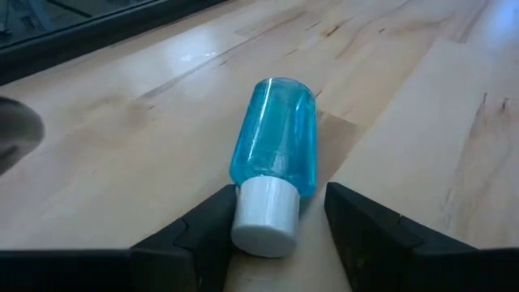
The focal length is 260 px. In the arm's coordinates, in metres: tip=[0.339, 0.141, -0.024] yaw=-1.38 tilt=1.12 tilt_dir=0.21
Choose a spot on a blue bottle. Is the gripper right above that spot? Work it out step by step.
Blue bottle: at (275, 134)
Where the gripper would land: (285, 194)
Gap right in the image ~ -0.004 m
Gap up in the image ~ 0.011 m
Image right, in the arm's axes = (cos(yaw), sin(yaw)) = (cos(-1.38), sin(-1.38)) = (0.190, -0.982)
Image up, in the arm's axes = (-sin(yaw), cos(yaw)) = (0.982, 0.190)
Move = gap right * image right + gap up * image up = -0.004 * (0.190, -0.982) + 0.011 * (0.982, 0.190) = (0.010, 0.006) m
New position = tip + move = (0.339, 0.141) + (0.010, 0.006) = (0.349, 0.147) m
Length of the move = sqrt(0.010**2 + 0.006**2) = 0.012 m
Lined up (within 0.02 m)? 0.012 < 0.02, so yes
